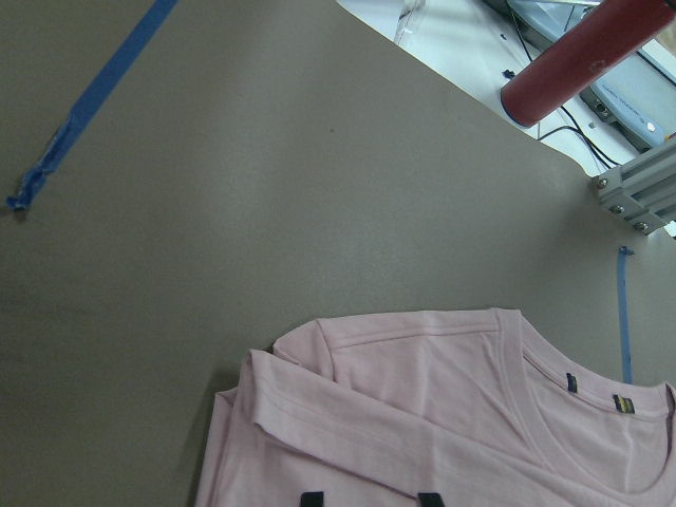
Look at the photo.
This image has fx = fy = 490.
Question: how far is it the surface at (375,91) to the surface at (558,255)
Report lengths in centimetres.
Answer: about 18.8 cm

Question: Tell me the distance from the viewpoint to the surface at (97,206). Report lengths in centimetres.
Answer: about 22.4 cm

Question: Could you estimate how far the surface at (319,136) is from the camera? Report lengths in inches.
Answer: about 12.0 in

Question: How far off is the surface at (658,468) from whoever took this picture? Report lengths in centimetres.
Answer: about 34.3 cm

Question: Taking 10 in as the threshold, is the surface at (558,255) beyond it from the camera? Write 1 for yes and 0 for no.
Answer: 1

